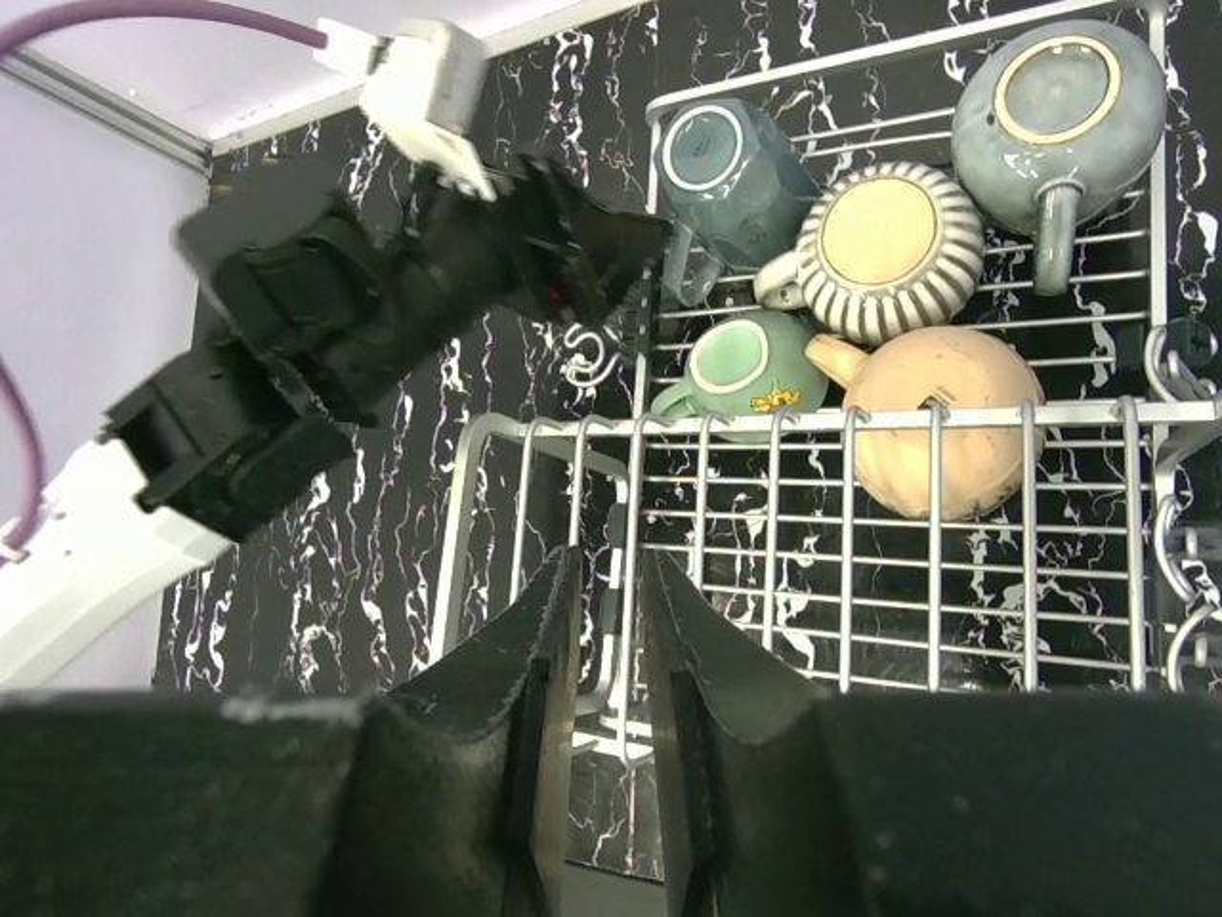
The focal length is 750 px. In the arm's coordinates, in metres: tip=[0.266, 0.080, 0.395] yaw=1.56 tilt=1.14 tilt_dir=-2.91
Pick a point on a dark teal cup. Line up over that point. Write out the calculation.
Dark teal cup: pixel (732, 169)
Spot straight below the gripper: (890, 603)
Error right in the image ≈ -0.040 m
Error up in the image ≈ 0.230 m
Image right, in the arm's axes = (cos(yaw), sin(yaw)) = (cos(1.56), sin(1.56)) = (0.011, 1.000)
Image up, in the arm's axes = (-sin(yaw), cos(yaw)) = (-1.000, 0.011)
Move = error right * image right + error up * image up = -0.040 * (0.011, 1.000) + 0.230 * (-1.000, 0.011) = (-0.230, -0.037) m
New position = tip + move = (0.266, 0.080) + (-0.230, -0.037) = (0.036, 0.043) m
Length of the move = sqrt((-0.230)^2 + (-0.037)^2) = 0.233 m
Lined up already (within 0.02 m)? 0.233 >= 0.02, so no
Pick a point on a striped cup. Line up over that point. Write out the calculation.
Striped cup: pixel (879, 249)
Spot straight below the gripper: (890, 603)
Error right in the image ≈ 0.027 m
Error up in the image ≈ 0.182 m
Image right, in the arm's axes = (cos(yaw), sin(yaw)) = (cos(1.56), sin(1.56)) = (0.011, 1.000)
Image up, in the arm's axes = (-sin(yaw), cos(yaw)) = (-1.000, 0.011)
Move = error right * image right + error up * image up = 0.027 * (0.011, 1.000) + 0.182 * (-1.000, 0.011) = (-0.182, 0.029) m
New position = tip + move = (0.266, 0.080) + (-0.182, 0.029) = (0.084, 0.109) m
Length of the move = sqrt((-0.182)^2 + 0.029^2) = 0.184 m
Lined up already (within 0.02 m)? 0.184 >= 0.02, so no
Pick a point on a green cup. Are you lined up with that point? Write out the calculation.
Green cup: pixel (751, 369)
Spot straight below the gripper: (890, 603)
Error right in the image ≈ -0.052 m
Error up in the image ≈ 0.134 m
Image right, in the arm's axes = (cos(yaw), sin(yaw)) = (cos(1.56), sin(1.56)) = (0.011, 1.000)
Image up, in the arm's axes = (-sin(yaw), cos(yaw)) = (-1.000, 0.011)
Move = error right * image right + error up * image up = -0.052 * (0.011, 1.000) + 0.134 * (-1.000, 0.011) = (-0.135, -0.051) m
New position = tip + move = (0.266, 0.080) + (-0.135, -0.051) = (0.131, 0.029) m
Length of the move = sqrt((-0.135)^2 + (-0.051)^2) = 0.144 m
Lined up (within 0.02 m)? 0.144 >= 0.02, so no
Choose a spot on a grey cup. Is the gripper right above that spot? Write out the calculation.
Grey cup: pixel (1056, 100)
Spot straight below the gripper: (890, 603)
Error right in the image ≈ 0.115 m
Error up in the image ≈ 0.232 m
Image right, in the arm's axes = (cos(yaw), sin(yaw)) = (cos(1.56), sin(1.56)) = (0.011, 1.000)
Image up, in the arm's axes = (-sin(yaw), cos(yaw)) = (-1.000, 0.011)
Move = error right * image right + error up * image up = 0.115 * (0.011, 1.000) + 0.232 * (-1.000, 0.011) = (-0.231, 0.118) m
New position = tip + move = (0.266, 0.080) + (-0.231, 0.118) = (0.035, 0.198) m
Length of the move = sqrt((-0.231)^2 + 0.118^2) = 0.259 m
Lined up (within 0.02 m)? 0.259 >= 0.02, so no
